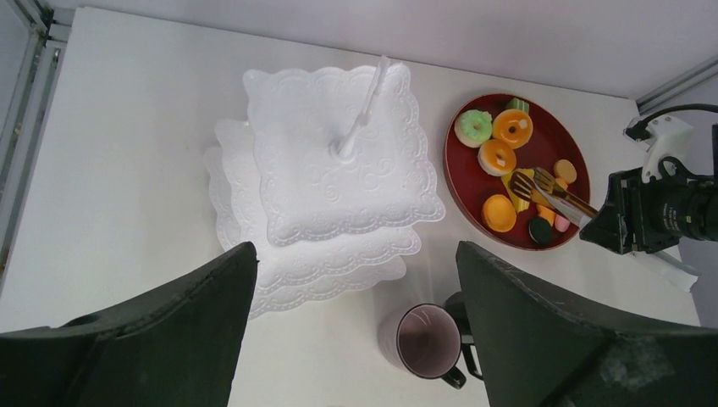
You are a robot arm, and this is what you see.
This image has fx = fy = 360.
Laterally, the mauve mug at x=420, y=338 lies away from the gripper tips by 0.088 m right.
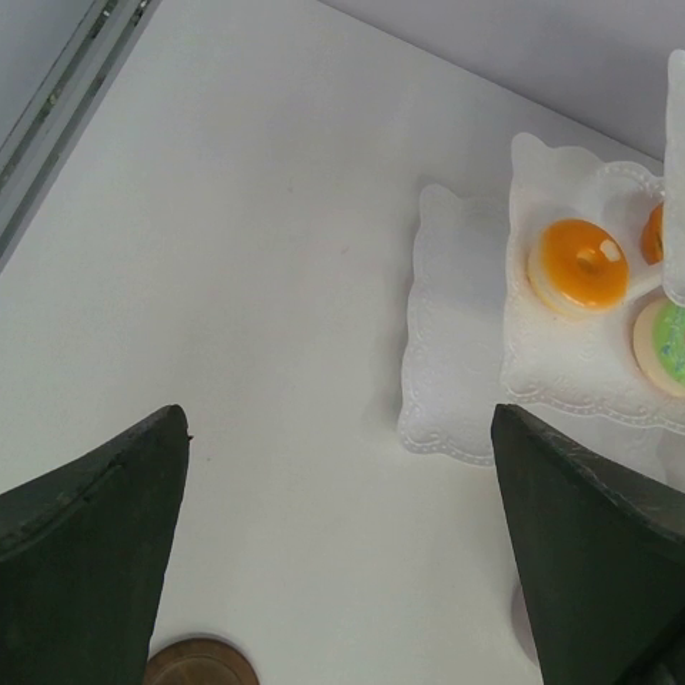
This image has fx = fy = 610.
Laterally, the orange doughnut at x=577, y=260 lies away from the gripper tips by 0.151 m right.
